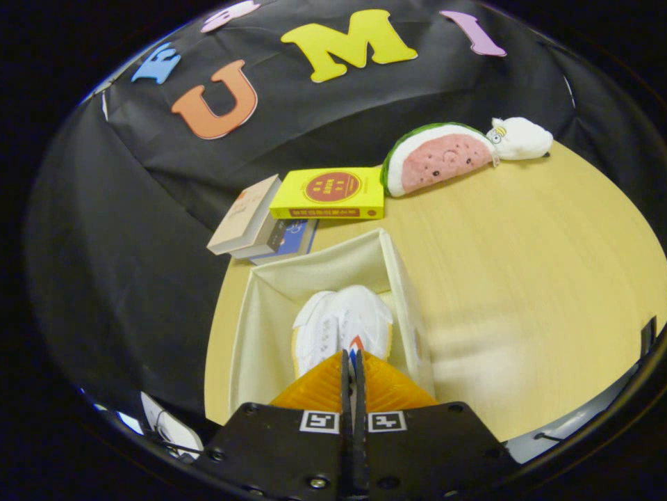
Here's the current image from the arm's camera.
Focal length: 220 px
[INFO] the storage box @ (260, 327) range from camera: 10.4 in
[INFO] the yellow book @ (328, 195) range from camera: 19.6 in
[INFO] the spot at pixel (310, 271) range from camera: 11.2 in
[INFO] the round wooden table @ (533, 279) range from camera: 9.2 in
[INFO] the spot at pixel (510, 356) range from camera: 7.5 in
[INFO] the watermelon cushion @ (440, 158) range from camera: 15.8 in
